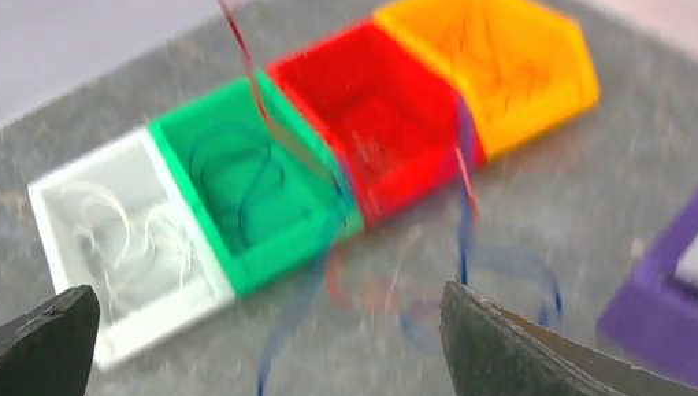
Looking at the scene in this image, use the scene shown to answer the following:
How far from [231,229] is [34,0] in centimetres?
42.8

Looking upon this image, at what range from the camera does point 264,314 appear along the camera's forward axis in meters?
0.48

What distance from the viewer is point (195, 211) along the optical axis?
0.46 metres

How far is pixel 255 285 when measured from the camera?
46.8 centimetres

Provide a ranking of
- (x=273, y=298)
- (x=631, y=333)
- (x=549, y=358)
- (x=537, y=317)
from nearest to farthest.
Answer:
(x=549, y=358) < (x=631, y=333) < (x=537, y=317) < (x=273, y=298)

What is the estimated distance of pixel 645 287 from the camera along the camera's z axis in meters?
0.40

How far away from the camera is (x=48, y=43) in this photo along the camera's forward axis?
743 mm

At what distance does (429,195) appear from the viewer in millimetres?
546

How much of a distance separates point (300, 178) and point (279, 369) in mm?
193

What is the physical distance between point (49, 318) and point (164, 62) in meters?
0.68

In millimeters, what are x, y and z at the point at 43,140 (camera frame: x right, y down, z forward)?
(-364, -70, 667)

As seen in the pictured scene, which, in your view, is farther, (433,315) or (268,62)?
(268,62)

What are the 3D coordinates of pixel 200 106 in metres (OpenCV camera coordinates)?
(-0.138, -0.085, 0.540)

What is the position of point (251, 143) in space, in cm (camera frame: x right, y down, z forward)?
(-10.0, -5.5, 59.2)

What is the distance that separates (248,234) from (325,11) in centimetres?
35.3

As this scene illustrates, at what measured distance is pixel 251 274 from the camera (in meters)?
0.47

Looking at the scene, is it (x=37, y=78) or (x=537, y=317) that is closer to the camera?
(x=537, y=317)

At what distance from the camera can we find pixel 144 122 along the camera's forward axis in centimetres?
66.4

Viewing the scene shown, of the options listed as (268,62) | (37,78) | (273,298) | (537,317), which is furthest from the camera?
(37,78)

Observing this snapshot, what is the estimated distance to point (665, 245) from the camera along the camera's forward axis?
390 millimetres

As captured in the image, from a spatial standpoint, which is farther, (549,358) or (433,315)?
(433,315)

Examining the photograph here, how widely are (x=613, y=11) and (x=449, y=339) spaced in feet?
2.07

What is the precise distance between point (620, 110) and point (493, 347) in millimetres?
528
